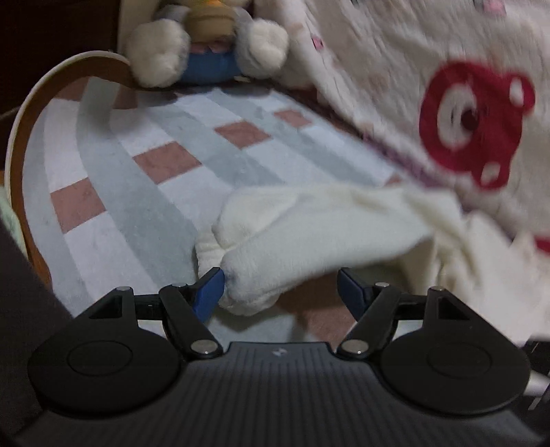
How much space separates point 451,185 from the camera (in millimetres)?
407

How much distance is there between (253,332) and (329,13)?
57.3 cm

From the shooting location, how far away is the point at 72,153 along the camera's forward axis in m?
0.245

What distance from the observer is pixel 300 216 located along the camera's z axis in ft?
0.565

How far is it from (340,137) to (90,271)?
0.442 metres

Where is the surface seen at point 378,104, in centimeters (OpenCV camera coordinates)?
(19.7, -21.3, 44.9)

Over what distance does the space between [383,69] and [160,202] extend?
0.447 meters

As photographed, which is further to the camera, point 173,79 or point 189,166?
point 173,79

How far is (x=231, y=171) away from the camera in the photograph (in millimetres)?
306

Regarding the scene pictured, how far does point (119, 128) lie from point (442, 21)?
0.566 m

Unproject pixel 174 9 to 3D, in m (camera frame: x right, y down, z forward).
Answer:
(-0.189, -0.368, 0.329)

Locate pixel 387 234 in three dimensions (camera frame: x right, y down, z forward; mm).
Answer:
(76, 15, 168)

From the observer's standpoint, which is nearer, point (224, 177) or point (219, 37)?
point (224, 177)

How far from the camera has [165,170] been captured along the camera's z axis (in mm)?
277

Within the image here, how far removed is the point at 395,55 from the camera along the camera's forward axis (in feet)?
1.250

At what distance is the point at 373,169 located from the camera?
1.339ft

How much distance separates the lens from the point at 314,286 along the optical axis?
0.222 m

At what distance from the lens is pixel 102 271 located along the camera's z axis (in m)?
0.174

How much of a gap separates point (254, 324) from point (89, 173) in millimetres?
247

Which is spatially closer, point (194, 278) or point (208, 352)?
point (208, 352)

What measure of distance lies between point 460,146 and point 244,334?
1.504ft

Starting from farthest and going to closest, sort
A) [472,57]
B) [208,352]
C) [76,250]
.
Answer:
[472,57] > [76,250] > [208,352]

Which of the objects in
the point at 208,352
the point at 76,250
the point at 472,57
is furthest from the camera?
the point at 472,57
